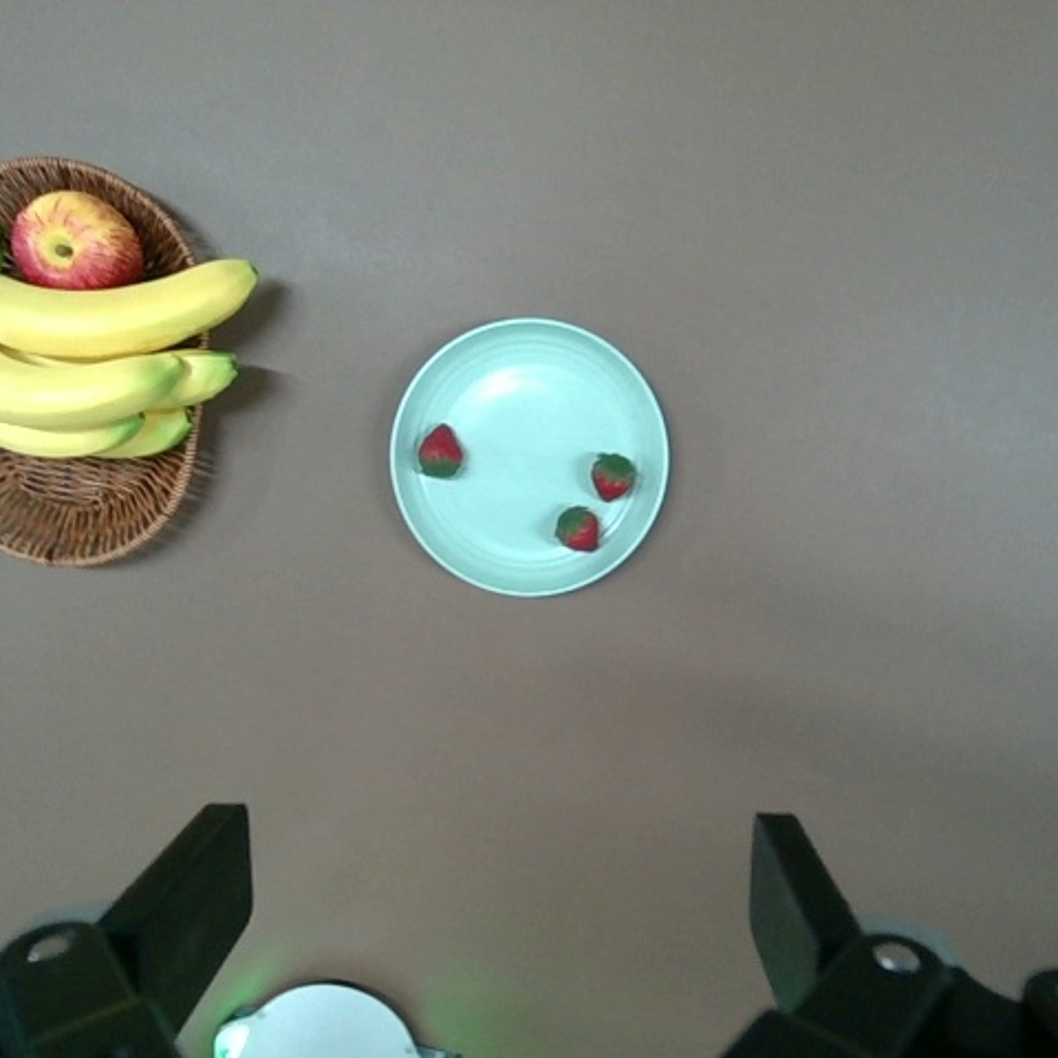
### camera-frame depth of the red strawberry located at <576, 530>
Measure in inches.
24 in

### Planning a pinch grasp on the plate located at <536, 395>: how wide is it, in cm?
20 cm

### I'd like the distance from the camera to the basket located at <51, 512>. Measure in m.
0.63 m

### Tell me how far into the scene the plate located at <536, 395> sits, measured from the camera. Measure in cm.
63 cm

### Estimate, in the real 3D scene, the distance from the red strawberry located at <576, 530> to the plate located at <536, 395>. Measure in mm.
103 mm

